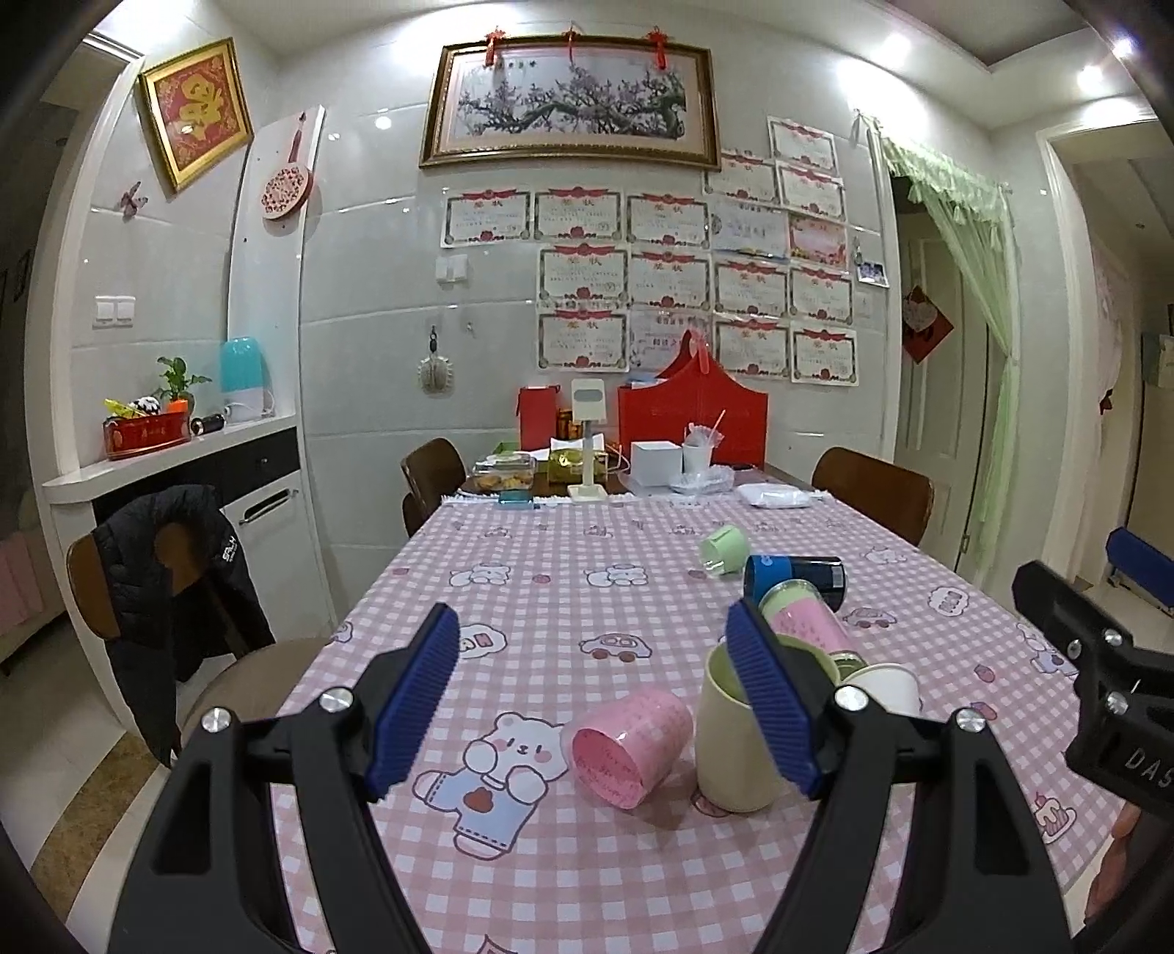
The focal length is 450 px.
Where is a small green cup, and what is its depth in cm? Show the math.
Location: (723, 551)
Opposite edges: (700, 553), (749, 546)
Span in pixels = √((749 − 700)² + (553 − 546)²) = 49 px
True span ≈ 6.4 cm
Distance from the camera = focal length × true span ÷ span in pixels = 450 × 6.4 ÷ 49 = 58.8 cm
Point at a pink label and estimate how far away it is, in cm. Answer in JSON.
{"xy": [808, 621], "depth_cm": 33.6}
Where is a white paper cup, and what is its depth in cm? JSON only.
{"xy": [890, 684], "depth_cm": 24.1}
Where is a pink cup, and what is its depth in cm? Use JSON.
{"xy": [625, 743], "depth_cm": 23.2}
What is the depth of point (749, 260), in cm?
125.9
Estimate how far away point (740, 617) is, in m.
0.107
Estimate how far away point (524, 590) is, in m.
0.533
